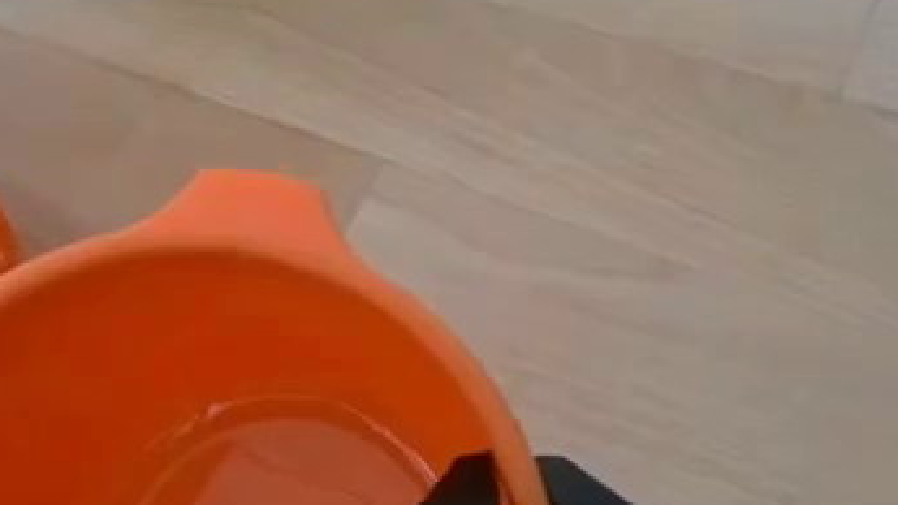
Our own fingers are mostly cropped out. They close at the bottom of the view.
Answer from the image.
Measured sideways from the fingers, the position of the orange cup near 134,490 is 2.2 inches left.
To bring the jaws onto the orange cup near 134,490 vertically in the wrist view, the gripper should travel 0.3 inches down.
